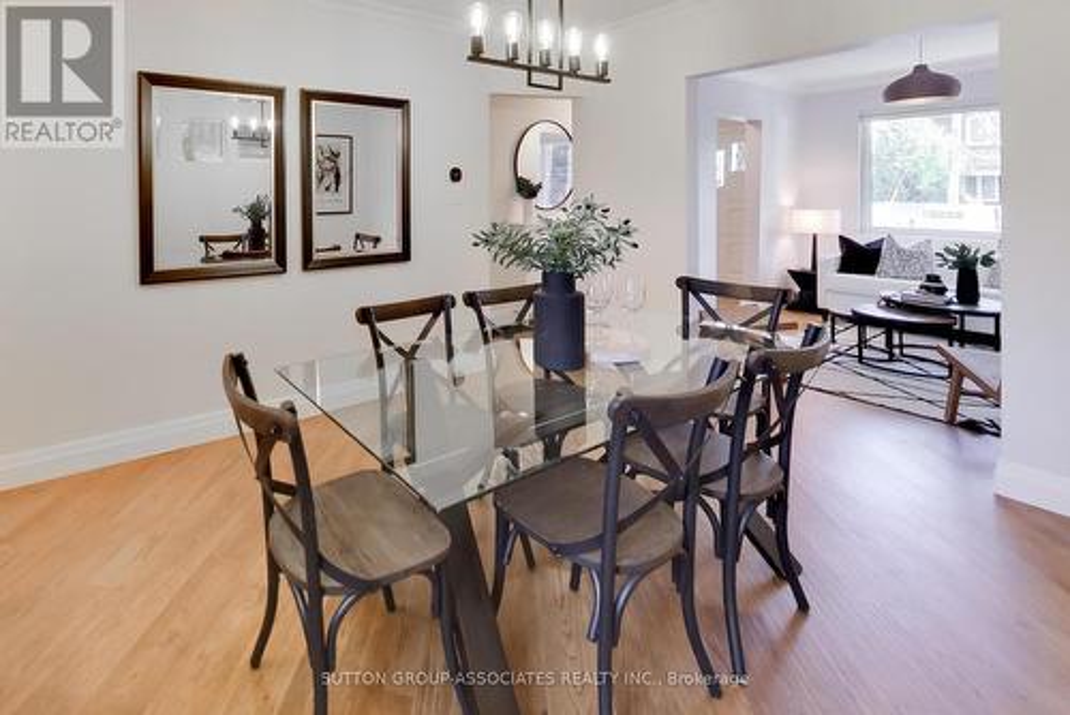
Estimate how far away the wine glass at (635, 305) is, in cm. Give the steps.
Opposite edges: (636, 274), (632, 329)
Actual span ≈ 23.2 cm
Span in the image = sqrt((636 - 632)^2 + (329 - 274)^2) = 55 px
Focal length ≈ 690 px
Distance = focal length * actual span / span in the image = 690 * 23.2 / 55 = 291.1 cm
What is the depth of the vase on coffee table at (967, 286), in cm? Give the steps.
Opposite edges: (968, 266), (968, 305)
Actual span ≈ 29.1 cm
Span in the image = 305 - 266 = 39 px
Distance = focal length * actual span / span in the image = 690 * 29.1 / 39 = 514.8 cm
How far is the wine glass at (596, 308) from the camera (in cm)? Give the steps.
Opposite edges: (596, 274), (599, 339)
Actual span ≈ 27.0 cm
Span in the image = sqrt((599 - 596)^2 + (339 - 274)^2) = 65 px
Distance = focal length * actual span / span in the image = 690 * 27.0 / 65 = 286.6 cm
